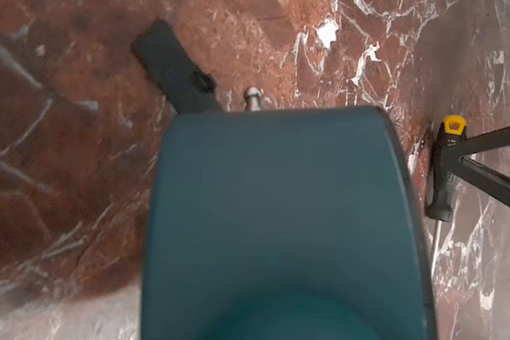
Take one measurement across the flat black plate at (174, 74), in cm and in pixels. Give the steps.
True size ≈ 1.8 cm
Opposite edges: (159, 89), (193, 61)
Apparent size = sqrt((193 - 159)^2 + (89 - 61)^2) = 44 px
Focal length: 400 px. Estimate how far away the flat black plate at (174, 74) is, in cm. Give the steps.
Depth = focal length * true size / apparent size = 400 * 1.8 / 44 = 16.4 cm
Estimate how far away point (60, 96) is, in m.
0.128
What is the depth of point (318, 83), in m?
0.230
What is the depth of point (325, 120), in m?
0.087
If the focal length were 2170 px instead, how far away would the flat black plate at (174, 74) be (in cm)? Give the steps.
Depth = focal length * true size / apparent size = 2170 * 1.8 / 44 = 88.8 cm
